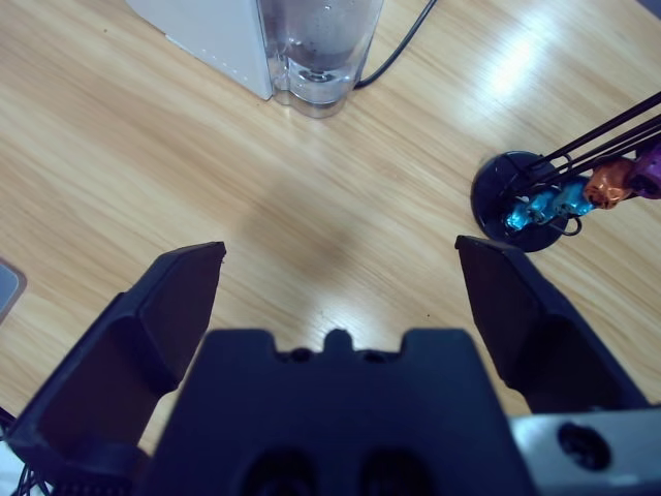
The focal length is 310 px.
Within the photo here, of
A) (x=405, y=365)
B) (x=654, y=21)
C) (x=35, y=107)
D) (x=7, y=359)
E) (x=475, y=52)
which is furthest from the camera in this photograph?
(x=654, y=21)

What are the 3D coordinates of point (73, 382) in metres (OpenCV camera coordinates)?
(-0.051, 0.023, 0.058)

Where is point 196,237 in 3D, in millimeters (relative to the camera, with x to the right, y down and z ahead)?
(-137, -23, 296)

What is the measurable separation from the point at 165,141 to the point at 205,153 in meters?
0.04

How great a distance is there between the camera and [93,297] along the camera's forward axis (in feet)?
0.92

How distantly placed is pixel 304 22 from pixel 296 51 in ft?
0.10

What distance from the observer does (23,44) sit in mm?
294

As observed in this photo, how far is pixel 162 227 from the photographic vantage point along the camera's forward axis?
0.29m

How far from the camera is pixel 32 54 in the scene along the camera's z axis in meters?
0.29

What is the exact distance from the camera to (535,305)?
0.07 m

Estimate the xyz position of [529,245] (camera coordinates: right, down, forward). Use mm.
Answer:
(200, -17, 322)

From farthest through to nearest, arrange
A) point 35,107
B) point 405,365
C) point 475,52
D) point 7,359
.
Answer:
1. point 475,52
2. point 35,107
3. point 7,359
4. point 405,365

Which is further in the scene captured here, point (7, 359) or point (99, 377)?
point (7, 359)

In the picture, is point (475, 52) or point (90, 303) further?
point (475, 52)

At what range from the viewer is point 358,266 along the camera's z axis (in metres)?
0.31

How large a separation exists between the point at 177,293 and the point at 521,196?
31.2 cm

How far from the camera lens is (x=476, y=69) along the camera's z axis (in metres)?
0.34

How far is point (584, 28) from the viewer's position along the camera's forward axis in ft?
1.20

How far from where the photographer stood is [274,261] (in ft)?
0.99

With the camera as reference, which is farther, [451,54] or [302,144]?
[451,54]

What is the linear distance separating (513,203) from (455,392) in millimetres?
305

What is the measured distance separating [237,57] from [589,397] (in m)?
0.33

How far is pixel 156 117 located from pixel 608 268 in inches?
20.02
